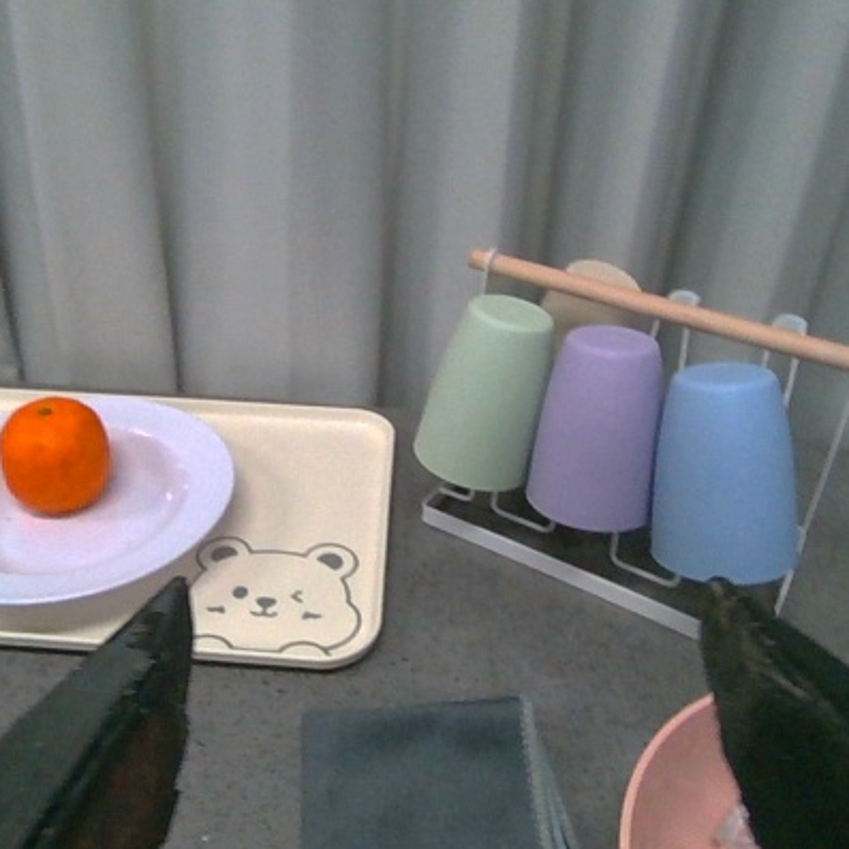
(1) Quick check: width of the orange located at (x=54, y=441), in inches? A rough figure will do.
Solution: Around 3 in across.
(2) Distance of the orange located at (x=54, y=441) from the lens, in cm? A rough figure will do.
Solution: That's 56 cm.
